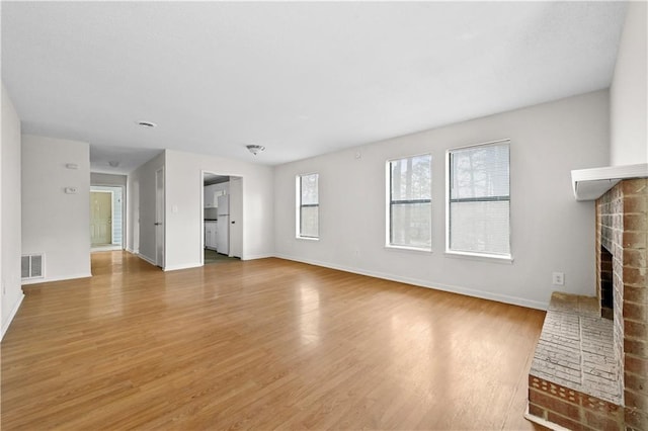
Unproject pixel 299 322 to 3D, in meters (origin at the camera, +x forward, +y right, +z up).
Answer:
(2.88, -0.26, -1.13)

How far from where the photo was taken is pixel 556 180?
3109 millimetres

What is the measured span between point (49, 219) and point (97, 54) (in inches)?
154

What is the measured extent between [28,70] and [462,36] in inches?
145

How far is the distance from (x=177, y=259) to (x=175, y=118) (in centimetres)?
312

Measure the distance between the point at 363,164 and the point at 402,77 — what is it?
2597mm

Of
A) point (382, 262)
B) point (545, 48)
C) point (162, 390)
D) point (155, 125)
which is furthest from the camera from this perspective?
point (382, 262)

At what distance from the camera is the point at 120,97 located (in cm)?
304

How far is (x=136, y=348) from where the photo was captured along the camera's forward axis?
230 cm

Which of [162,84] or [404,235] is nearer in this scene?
[162,84]

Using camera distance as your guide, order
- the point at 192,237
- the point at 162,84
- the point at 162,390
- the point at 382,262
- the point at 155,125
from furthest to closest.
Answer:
1. the point at 192,237
2. the point at 382,262
3. the point at 155,125
4. the point at 162,84
5. the point at 162,390

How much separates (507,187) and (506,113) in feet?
3.09

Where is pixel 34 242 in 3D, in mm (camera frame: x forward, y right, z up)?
(4477, -4749, -441)

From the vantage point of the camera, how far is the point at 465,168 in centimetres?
392

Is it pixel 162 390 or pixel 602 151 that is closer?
pixel 162 390

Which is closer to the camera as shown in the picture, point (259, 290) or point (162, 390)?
point (162, 390)

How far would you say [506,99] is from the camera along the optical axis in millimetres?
3105

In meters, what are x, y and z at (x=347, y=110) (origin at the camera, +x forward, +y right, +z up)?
(3.44, 0.30, 1.32)

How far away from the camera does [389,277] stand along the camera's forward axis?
15.6ft

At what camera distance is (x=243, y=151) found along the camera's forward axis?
5.68 metres

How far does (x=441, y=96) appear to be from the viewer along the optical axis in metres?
3.02

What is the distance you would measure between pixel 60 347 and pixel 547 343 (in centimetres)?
387

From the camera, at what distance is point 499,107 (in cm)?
334
